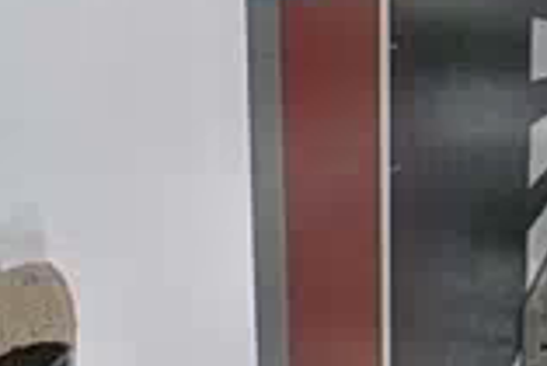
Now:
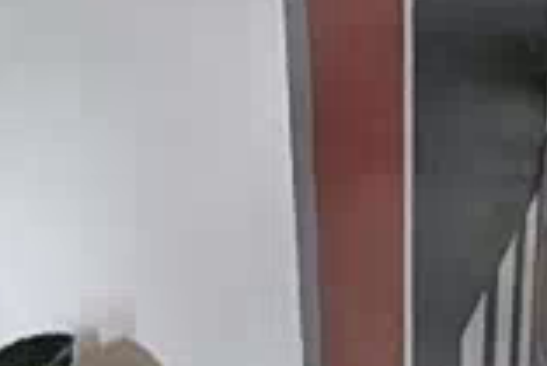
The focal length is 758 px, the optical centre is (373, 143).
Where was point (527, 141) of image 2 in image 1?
[506, 303]
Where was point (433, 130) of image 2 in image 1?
[411, 297]
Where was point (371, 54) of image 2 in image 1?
[348, 225]
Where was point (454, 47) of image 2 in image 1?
[431, 212]
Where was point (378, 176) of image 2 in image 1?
[354, 347]
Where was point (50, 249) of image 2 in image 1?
out of view
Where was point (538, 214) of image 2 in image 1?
out of view
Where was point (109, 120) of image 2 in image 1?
out of view
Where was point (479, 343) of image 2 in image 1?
out of view
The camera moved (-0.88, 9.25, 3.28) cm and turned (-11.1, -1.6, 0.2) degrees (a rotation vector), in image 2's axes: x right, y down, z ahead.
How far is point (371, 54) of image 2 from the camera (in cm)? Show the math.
In image 1: (348, 225)
Lens distortion: small
Without the rotation = (348, 225) rotated by (11.1, 1.6, -0.2) degrees = (369, 78)
Parallax in y = 78 - 54 = 24 px
Pixels from centre = 78 - 143 = -65 px
Depth = (focal length · move down - pixels from centre · move ahead) / parallax = (758 · 9.25 - (-65) · 3.28) / 24 = (7011.5 - (-213.2)) / 24 = 7224.7 / 24 = 301.0 cm
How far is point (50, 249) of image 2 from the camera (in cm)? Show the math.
In image 1: out of view, so can't triangulate
Estimated depth ≈ 30.8 cm
